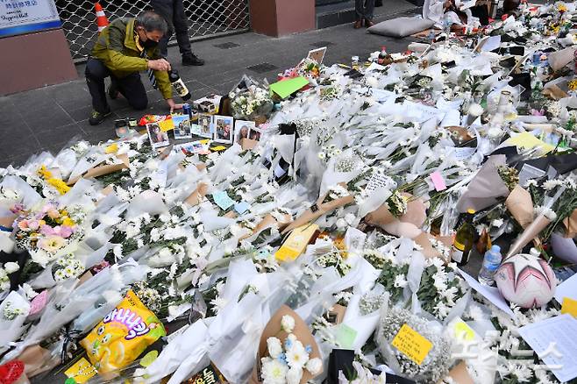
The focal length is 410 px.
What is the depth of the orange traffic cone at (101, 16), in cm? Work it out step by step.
Edges: (98, 1), (102, 30)
Real span ~ 32.2 cm
Apparent span = sqrt((102 - 98)**2 + (30 - 1)**2) = 29 px
Distance = focal length * real span / apparent span = 410 * 32.2 / 29 = 455.2 cm
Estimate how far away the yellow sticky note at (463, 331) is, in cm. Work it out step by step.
Edges: (455, 323), (472, 340)
Real span ~ 8.8 cm
Apparent span = sqrt((472 - 455)**2 + (340 - 323)**2) = 24 px
Distance = focal length * real span / apparent span = 410 * 8.8 / 24 = 150.3 cm
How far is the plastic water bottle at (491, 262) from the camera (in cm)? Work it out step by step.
Edges: (498, 245), (483, 284)
Real span ~ 19.3 cm
Apparent span = sqrt((498 - 483)**2 + (284 - 245)**2) = 42 px
Distance = focal length * real span / apparent span = 410 * 19.3 / 42 = 188.4 cm
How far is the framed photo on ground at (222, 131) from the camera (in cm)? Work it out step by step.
Edges: (223, 115), (223, 143)
Real span ~ 22.2 cm
Apparent span = 143 - 115 = 28 px
Distance = focal length * real span / apparent span = 410 * 22.2 / 28 = 325.1 cm
